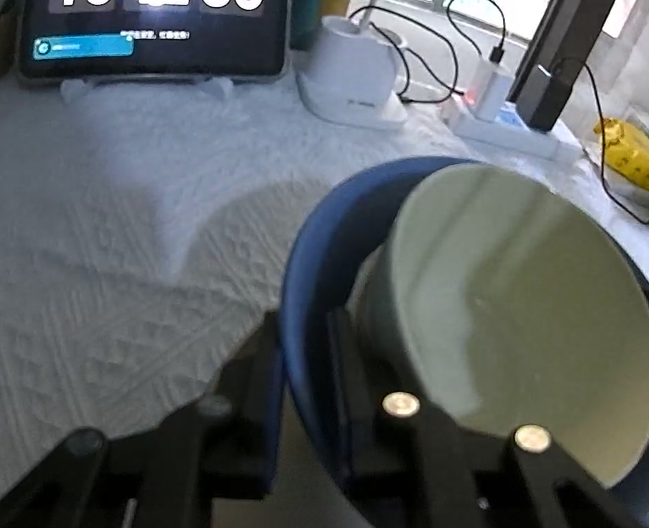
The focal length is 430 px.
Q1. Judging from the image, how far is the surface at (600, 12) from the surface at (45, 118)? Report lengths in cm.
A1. 70

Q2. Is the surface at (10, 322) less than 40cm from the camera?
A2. Yes

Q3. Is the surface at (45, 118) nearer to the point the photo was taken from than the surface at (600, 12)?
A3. Yes

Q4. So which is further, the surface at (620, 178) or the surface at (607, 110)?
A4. surface at (607, 110)

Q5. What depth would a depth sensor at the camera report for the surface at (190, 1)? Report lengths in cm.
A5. 30

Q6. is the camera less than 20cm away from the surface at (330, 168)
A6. No

